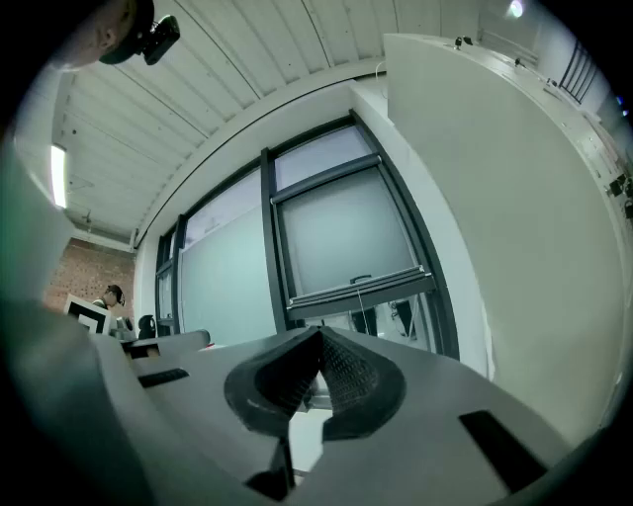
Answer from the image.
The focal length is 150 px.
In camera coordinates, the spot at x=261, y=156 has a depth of 49 inches.
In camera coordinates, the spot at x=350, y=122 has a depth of 45 inches.
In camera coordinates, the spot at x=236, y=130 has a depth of 43 inches.
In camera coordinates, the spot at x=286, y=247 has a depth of 40 inches.
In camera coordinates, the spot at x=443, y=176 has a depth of 16 inches.
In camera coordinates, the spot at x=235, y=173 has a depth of 57 inches.
